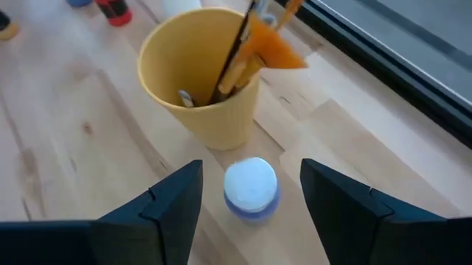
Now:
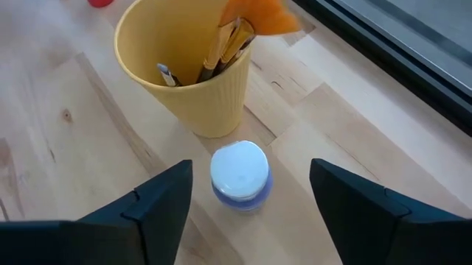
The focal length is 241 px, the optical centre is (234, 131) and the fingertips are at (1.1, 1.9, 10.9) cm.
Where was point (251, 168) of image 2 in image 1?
[261, 183]
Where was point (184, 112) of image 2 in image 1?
[198, 129]
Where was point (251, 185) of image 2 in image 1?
[260, 199]
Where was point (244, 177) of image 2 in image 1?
[255, 190]
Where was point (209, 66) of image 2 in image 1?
[223, 91]
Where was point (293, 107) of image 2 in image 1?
[301, 122]
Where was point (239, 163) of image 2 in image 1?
[250, 178]
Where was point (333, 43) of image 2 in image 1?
[340, 61]
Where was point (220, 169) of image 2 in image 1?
[233, 183]
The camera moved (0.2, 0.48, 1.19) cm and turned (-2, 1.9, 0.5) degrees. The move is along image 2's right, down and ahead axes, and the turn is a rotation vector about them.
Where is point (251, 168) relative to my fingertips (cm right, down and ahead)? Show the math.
Match in image 1: (261, 183)
Lens distortion: small
With the camera's turn undone = (261, 183) rotated by (2, -1.9, -0.5) degrees = (253, 174)
Parallax in y = 174 - 168 = 6 px, too small to triangulate
Depth ~ 10.9 cm
Right of the camera = (x - centre x) * depth / focal length = (251 - 234) * 10.9 / 241 = 0.8 cm
Down from the camera = (y - centre y) * depth / focal length = (168 - 131) * 10.9 / 241 = 1.7 cm
Offset = (right, down, depth) - fingertips = (0.8, 1.7, 10.9) - (1.1, 1.9, 10.9) = (-0.3, -0.2, 0.0) cm
Is that point where the fingertips would close? yes
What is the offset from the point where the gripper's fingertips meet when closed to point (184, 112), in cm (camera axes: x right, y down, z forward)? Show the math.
Match in image 1: (198, 129)
Lens distortion: small
With the camera's turn undone = (198, 129) rotated by (2, -1.9, -0.5) degrees = (190, 121)
Parallax in y = 121 - 112 = 9 px, too small to triangulate
Depth ~ 15.8 cm
Right of the camera = (x - centre x) * depth / focal length = (184 - 234) * 15.8 / 241 = -3.3 cm
Down from the camera = (y - centre y) * depth / focal length = (112 - 131) * 15.8 / 241 = -1.2 cm
Offset = (right, down, depth) - fingertips = (-3.3, -1.2, 15.8) - (1.1, 1.9, 10.9) = (-4.4, -3.1, 4.9) cm
Is that point where the fingertips would close? no
